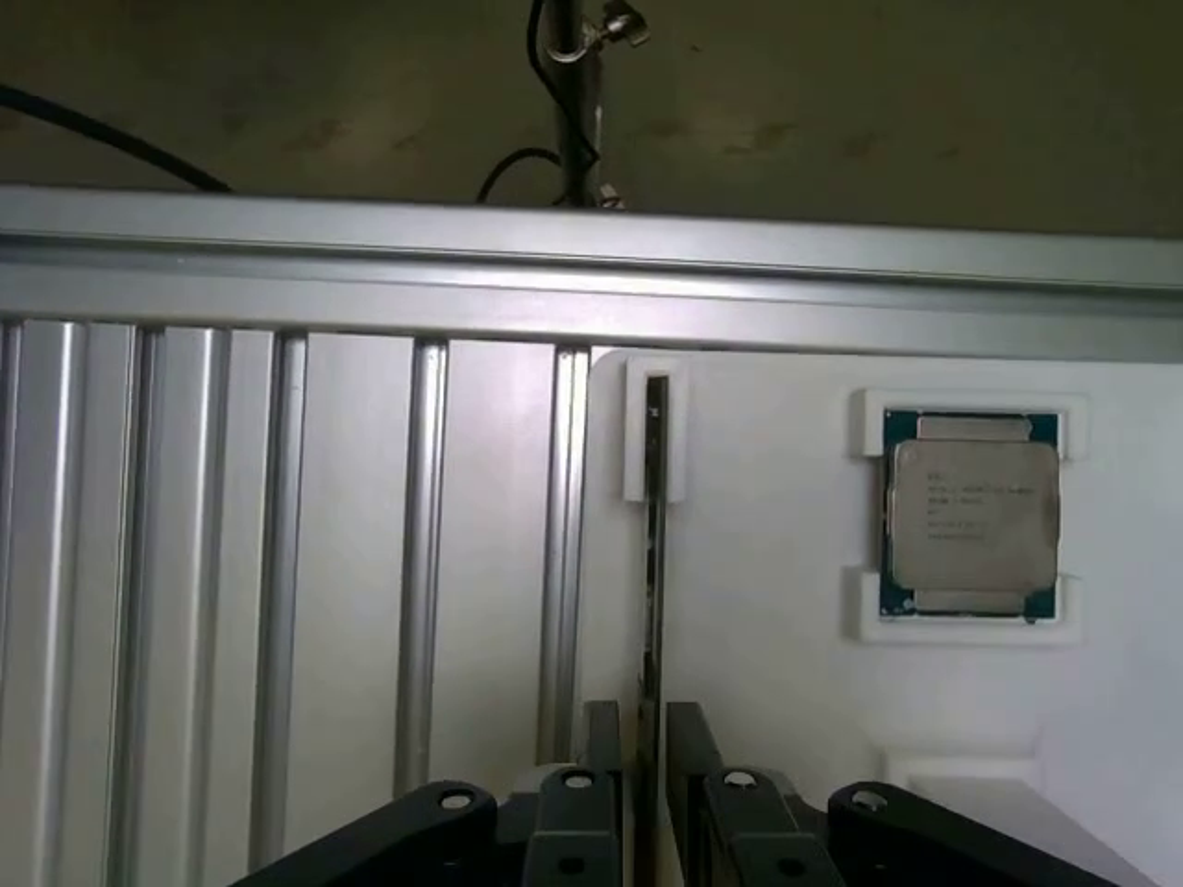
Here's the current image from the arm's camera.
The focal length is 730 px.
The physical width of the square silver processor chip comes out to 0.04m.
